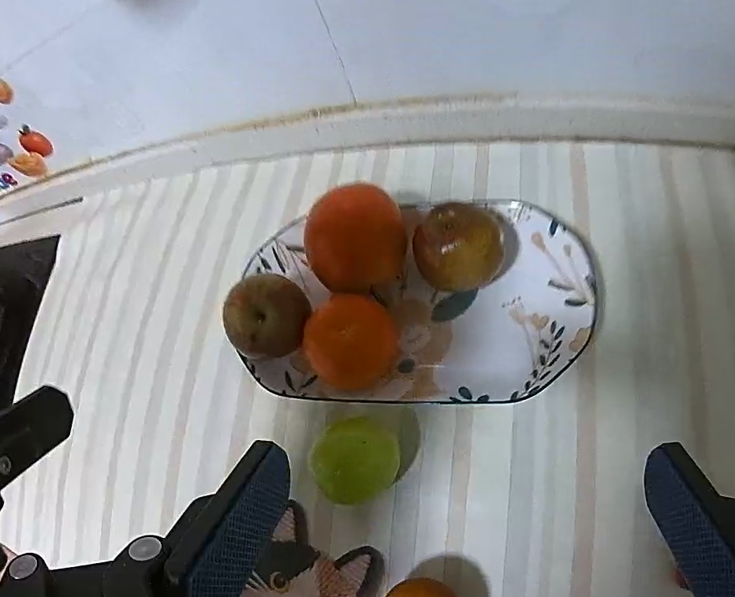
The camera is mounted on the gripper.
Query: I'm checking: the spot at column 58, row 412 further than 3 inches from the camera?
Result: yes
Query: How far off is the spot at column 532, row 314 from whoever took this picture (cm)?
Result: From the lens, the spot at column 532, row 314 is about 33.3 centimeters away.
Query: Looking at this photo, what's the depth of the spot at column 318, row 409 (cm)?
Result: The range from the camera to the spot at column 318, row 409 is 36.1 centimeters.
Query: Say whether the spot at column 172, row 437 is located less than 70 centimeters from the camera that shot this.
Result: yes
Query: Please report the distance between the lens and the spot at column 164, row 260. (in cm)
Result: The depth of the spot at column 164, row 260 is 48.2 centimeters.
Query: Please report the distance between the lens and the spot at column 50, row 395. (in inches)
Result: The depth of the spot at column 50, row 395 is 5.3 inches.
